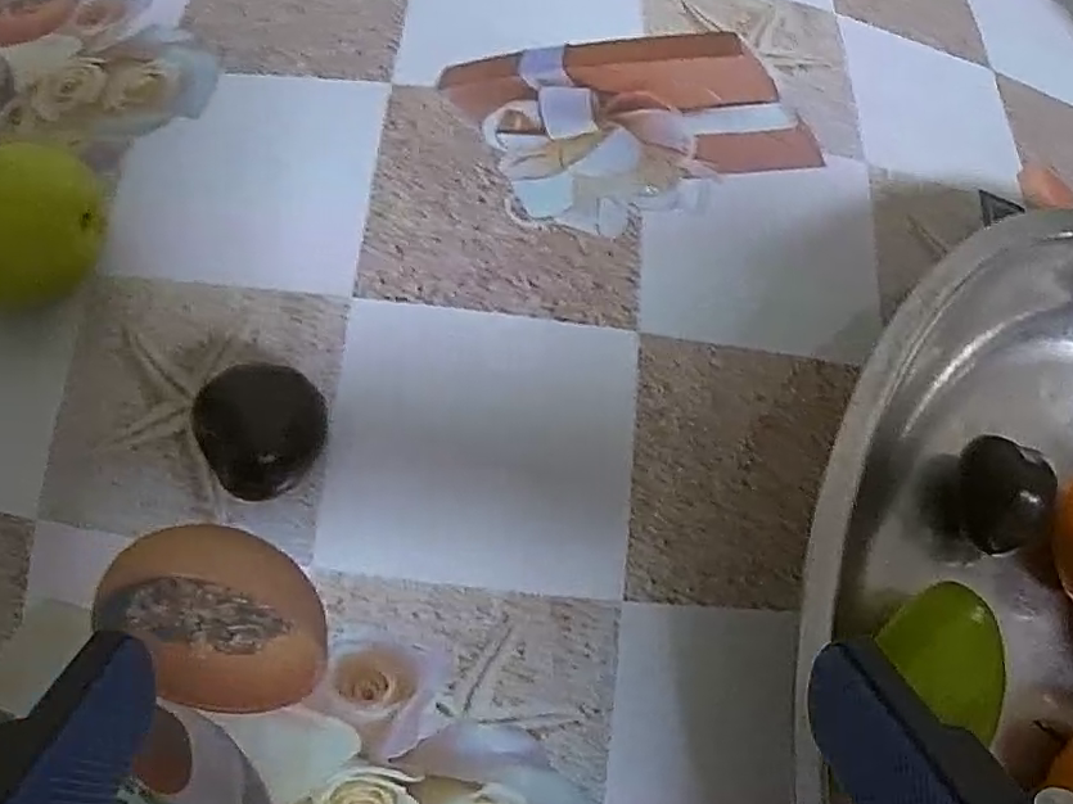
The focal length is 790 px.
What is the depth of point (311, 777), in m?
0.146
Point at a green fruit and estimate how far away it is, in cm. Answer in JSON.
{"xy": [9, 224], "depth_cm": 14.3}
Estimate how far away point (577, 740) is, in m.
0.152
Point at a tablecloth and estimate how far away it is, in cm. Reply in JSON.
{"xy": [501, 427], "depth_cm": 17.0}
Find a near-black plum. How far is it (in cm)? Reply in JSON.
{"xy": [260, 429], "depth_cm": 14.6}
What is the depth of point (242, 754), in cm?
14.7
